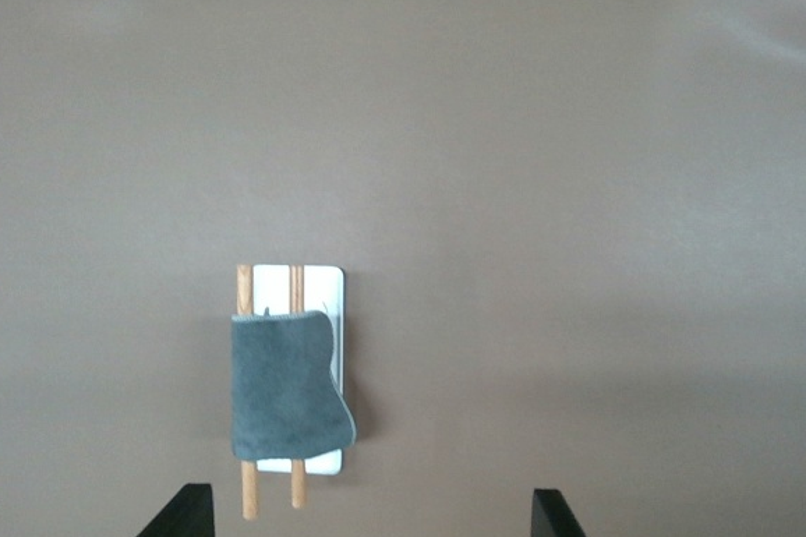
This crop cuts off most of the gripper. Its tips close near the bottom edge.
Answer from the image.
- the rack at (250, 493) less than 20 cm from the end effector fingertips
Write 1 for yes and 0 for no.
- 0
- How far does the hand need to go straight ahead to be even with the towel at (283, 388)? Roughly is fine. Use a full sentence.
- Along where the gripper points, the separation between its tips and the towel at (283, 388) is 35 cm.
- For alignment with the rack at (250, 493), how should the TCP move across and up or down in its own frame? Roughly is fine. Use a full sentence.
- In gripper coordinates, pointing the fingers straight at the rack at (250, 493) calls for a shift of 14 cm left and 14 cm down.
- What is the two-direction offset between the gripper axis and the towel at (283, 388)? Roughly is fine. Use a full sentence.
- To center the towel at (283, 388) on the tool axis, the gripper moves 11 cm left and 4 cm down.
